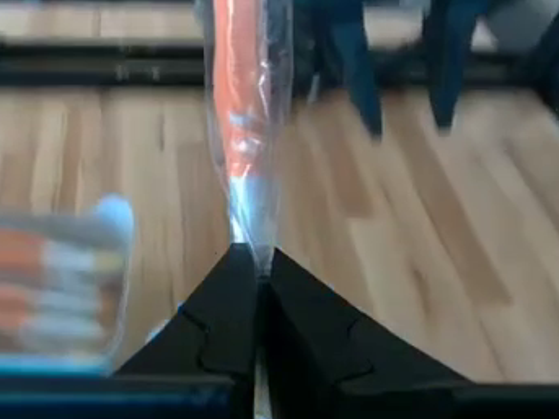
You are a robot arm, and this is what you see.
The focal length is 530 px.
<question>Report the depth value at the spot at pixel column 139, row 121.</question>
<answer>58.1 cm</answer>
<question>Determine the distance from the spot at pixel column 139, row 121 to the spot at pixel column 25, row 25.</question>
<answer>23.2 cm</answer>
<question>Along the viewing direction, how far away is the spot at pixel column 497, row 243?</question>
<answer>56.2 cm</answer>
